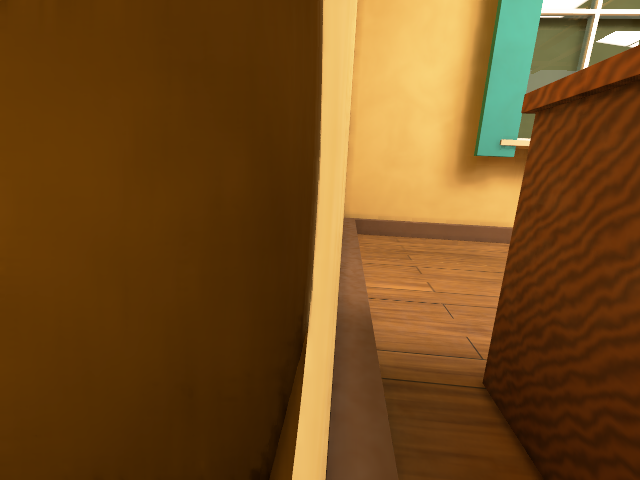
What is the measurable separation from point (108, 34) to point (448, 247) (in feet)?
7.999

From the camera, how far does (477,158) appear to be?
2.484 m

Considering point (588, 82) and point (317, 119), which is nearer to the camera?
point (588, 82)

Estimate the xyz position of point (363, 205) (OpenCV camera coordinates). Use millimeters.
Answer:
(388, -308, 2654)

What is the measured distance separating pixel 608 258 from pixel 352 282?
756mm

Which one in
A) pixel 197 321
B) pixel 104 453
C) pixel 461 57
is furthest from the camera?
pixel 461 57

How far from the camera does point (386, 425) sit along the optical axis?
49.3 centimetres

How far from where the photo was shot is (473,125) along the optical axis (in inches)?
95.71

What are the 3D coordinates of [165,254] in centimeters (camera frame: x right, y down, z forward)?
(-9.0, 0.8, 17.3)

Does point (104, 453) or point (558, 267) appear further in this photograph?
point (558, 267)

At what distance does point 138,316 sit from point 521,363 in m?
0.748

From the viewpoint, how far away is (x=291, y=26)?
1.544 ft

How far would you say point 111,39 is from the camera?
12.5 centimetres

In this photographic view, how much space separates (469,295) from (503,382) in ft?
2.436

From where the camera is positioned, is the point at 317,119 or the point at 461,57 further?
the point at 461,57

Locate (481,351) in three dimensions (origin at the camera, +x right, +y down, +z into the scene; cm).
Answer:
(51.3, 35.4, 94.5)

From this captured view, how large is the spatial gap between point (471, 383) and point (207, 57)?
918 mm

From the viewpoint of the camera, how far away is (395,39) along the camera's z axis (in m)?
2.342

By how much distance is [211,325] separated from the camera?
24.3 centimetres

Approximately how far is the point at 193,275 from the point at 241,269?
0.100 meters

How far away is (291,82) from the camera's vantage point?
1.635ft

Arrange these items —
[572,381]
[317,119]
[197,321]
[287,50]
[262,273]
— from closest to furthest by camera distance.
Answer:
[197,321] < [262,273] < [287,50] < [572,381] < [317,119]

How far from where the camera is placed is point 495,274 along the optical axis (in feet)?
5.608
